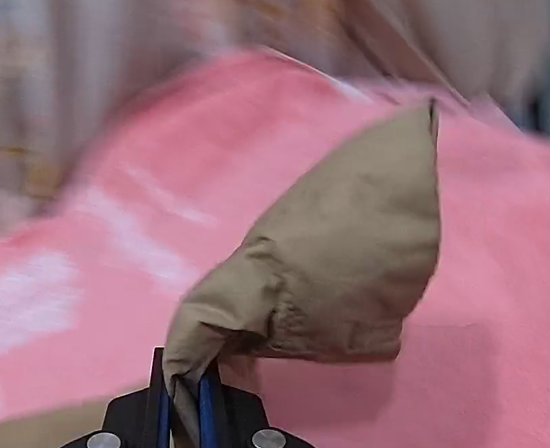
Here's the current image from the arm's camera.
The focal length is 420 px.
camera range gap the point at x=146, y=190 over the point at x=460, y=352: 11.7 inches
camera range gap the point at x=186, y=162 over the point at x=91, y=283: 4.1 inches
camera range gap the point at x=325, y=47 over the point at x=536, y=252: 13.2 inches
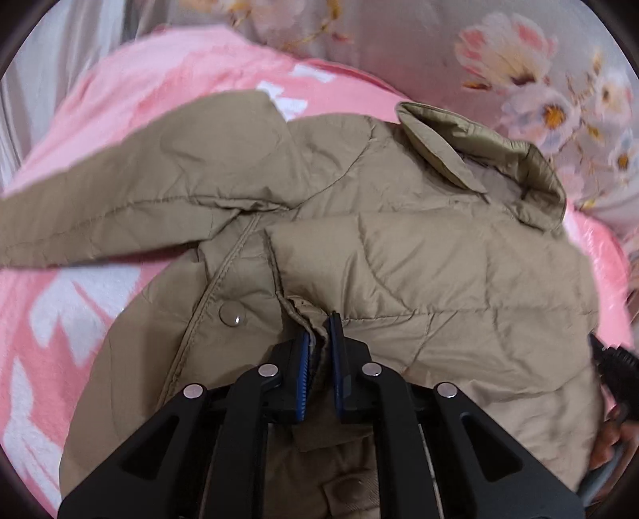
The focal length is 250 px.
camera range gap the point at x=314, y=185 over the tan quilted jacket at x=419, y=260: 1.0 inches
camera range gap the point at x=429, y=139 over the point at x=175, y=193: 3.4 inches
